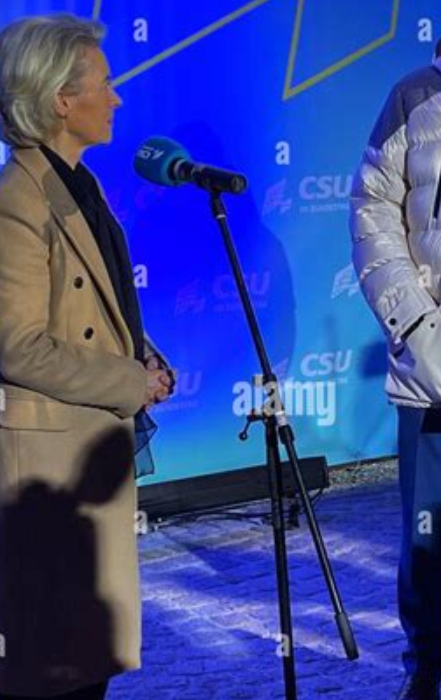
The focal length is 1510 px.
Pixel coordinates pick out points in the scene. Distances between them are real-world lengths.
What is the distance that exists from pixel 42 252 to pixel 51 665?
3.39ft

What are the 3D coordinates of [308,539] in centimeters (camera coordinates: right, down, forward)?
(43, 93, 738)

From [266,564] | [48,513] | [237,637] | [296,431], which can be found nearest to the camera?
[48,513]

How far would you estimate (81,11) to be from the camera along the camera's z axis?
23.9ft

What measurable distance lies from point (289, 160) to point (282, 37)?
63 cm

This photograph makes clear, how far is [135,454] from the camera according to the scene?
157 inches

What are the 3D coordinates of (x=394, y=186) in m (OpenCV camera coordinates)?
(0.54, -0.50, 4.69)

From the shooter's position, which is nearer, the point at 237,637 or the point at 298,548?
the point at 237,637

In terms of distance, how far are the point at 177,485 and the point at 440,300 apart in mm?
3290

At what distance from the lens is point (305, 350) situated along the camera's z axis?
8.27 m

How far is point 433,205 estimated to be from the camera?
15.0 ft

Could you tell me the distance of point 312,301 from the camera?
8269 millimetres

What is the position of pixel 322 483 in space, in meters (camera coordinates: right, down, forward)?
(0.54, 0.71, 7.96)

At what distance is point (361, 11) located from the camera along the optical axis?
27.2 ft

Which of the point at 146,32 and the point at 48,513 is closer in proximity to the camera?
the point at 48,513

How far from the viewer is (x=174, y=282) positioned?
7.69m

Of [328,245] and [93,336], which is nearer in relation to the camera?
[93,336]

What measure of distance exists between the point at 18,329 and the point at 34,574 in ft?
2.11

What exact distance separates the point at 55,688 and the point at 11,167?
1.30 meters

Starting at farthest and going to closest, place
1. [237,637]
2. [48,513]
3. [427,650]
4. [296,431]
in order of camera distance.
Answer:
[296,431], [237,637], [427,650], [48,513]

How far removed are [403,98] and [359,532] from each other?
317 centimetres

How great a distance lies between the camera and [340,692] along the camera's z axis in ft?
17.2

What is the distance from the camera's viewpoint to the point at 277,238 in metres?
8.11
